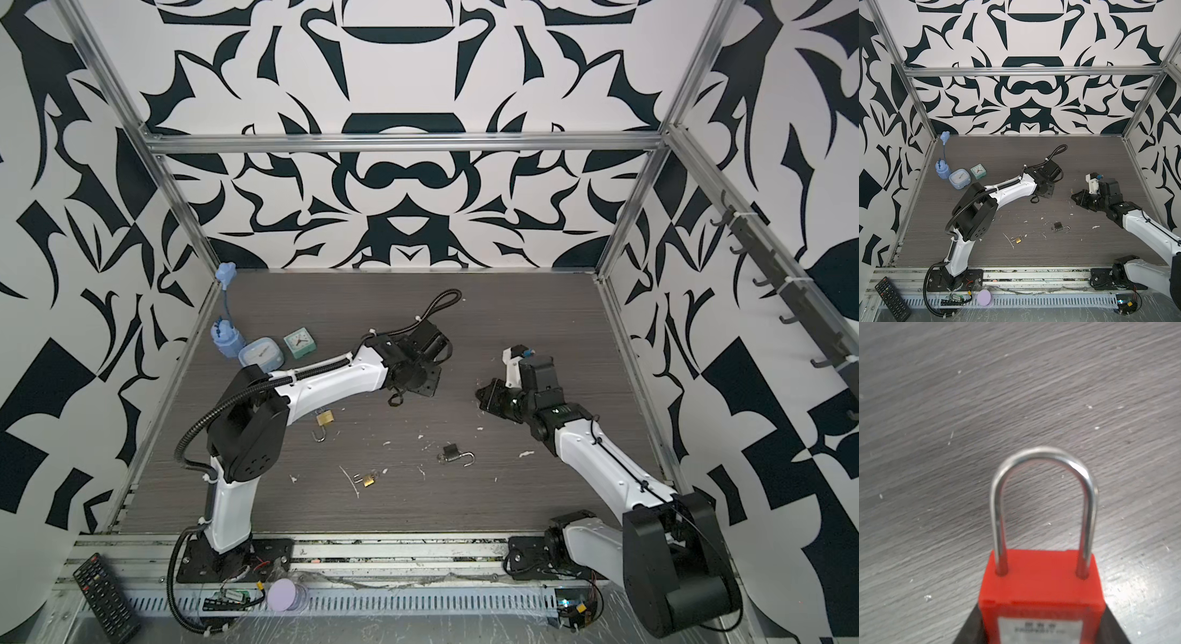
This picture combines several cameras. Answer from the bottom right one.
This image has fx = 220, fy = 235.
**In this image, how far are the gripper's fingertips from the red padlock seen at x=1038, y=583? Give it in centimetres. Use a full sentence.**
From the end effector fingertips to the red padlock seen at x=1038, y=583 it is 2.9 cm.

